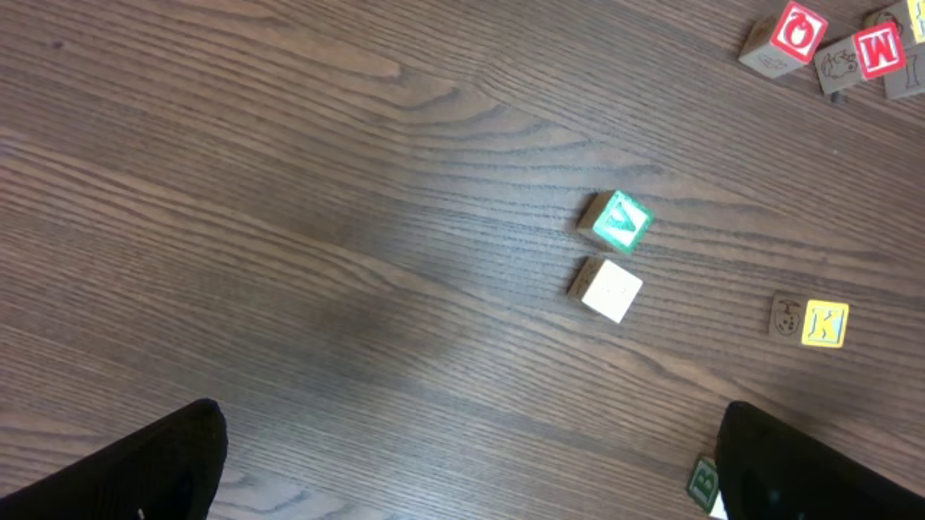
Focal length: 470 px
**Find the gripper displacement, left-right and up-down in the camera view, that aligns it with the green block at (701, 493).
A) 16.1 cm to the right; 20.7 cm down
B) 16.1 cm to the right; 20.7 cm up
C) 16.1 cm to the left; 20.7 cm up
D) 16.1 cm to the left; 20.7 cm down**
A)

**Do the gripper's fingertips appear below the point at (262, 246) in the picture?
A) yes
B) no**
A)

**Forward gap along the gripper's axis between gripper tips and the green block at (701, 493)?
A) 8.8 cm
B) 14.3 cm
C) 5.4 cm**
B)

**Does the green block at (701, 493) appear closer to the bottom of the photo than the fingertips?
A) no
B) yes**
B)

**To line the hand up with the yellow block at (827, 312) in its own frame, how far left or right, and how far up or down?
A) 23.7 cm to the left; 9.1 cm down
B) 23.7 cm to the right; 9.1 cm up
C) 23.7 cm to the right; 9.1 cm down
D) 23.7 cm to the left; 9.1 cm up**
C)

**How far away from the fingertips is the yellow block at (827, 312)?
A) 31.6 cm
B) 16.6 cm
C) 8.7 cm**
A)

